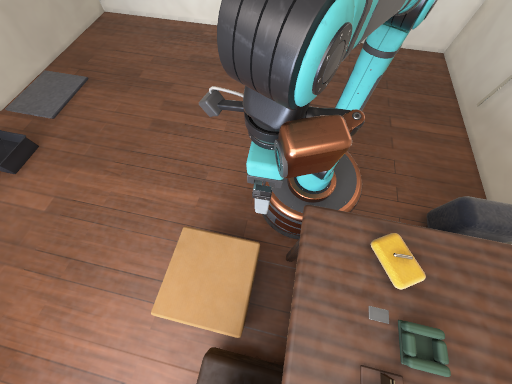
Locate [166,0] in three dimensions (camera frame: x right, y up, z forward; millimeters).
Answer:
(-1104, 2362, 2524)

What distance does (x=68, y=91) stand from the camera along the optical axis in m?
2.06

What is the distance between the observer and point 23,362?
1.15 meters

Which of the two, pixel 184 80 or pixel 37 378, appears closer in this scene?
pixel 37 378

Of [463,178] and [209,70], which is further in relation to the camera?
[209,70]

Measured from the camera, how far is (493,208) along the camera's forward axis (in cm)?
118.7

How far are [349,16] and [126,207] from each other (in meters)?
1.77

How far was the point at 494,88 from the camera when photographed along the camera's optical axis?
5.567 ft

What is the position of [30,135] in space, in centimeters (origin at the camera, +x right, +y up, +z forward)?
(-204.1, 51.1, 185.3)

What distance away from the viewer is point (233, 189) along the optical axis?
5.308 feet

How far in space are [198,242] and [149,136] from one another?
1.25m

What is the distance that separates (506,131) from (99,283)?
3085mm

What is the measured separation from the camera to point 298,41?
0.12m

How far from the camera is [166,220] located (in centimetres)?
150.7

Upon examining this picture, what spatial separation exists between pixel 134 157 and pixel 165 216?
64.4 centimetres

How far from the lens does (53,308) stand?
126.1 cm

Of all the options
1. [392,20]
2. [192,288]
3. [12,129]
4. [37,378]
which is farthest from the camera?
[12,129]

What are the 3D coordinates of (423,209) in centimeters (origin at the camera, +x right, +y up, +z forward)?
(126.6, -13.2, 154.6)

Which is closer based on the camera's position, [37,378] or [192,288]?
[192,288]

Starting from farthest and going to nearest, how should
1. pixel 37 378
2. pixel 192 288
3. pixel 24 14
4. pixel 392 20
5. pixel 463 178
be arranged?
pixel 24 14
pixel 463 178
pixel 37 378
pixel 192 288
pixel 392 20

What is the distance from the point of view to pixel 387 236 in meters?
0.64

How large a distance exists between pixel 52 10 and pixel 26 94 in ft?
3.35

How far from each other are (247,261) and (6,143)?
2.41m
